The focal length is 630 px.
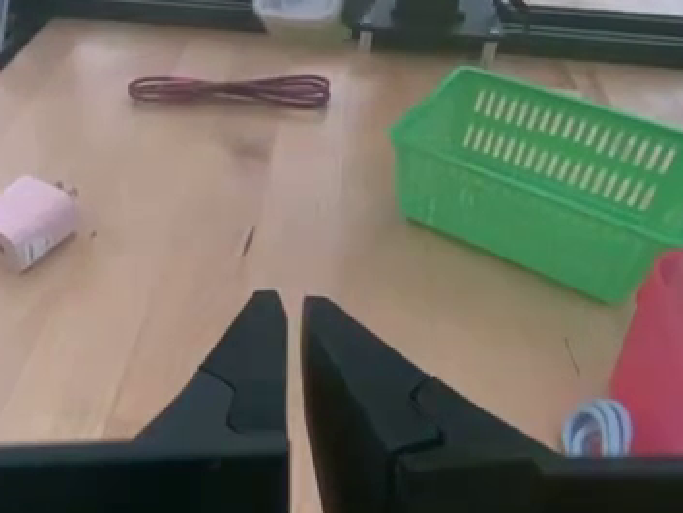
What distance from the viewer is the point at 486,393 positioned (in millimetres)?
296

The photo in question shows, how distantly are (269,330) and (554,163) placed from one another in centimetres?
36.0

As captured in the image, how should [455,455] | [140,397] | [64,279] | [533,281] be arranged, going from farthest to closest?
[533,281]
[64,279]
[140,397]
[455,455]

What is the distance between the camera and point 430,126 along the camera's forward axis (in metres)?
0.391

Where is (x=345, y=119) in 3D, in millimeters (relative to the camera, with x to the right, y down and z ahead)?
(2, -101, 464)

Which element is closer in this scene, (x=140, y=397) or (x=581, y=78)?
(x=140, y=397)

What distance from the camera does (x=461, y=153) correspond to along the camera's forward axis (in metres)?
0.434

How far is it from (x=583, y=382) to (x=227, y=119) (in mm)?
284

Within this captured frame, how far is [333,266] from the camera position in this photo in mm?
345

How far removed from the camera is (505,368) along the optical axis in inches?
12.12

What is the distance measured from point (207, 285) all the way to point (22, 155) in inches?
6.80

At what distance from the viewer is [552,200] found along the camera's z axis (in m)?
0.319

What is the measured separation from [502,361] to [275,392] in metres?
0.256

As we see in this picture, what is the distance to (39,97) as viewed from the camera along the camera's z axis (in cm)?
44.1

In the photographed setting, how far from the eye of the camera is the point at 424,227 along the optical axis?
379mm

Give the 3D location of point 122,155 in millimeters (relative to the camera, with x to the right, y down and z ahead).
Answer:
(-144, -66, 398)

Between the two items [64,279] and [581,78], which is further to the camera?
[581,78]

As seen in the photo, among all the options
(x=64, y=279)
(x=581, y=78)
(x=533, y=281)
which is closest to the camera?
(x=64, y=279)

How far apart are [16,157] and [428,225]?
26.6 centimetres

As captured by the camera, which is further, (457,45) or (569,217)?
(457,45)

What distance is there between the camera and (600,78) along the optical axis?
557 mm

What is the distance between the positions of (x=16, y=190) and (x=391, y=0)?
38.0cm

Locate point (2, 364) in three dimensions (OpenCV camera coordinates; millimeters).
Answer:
(-153, 49, 267)
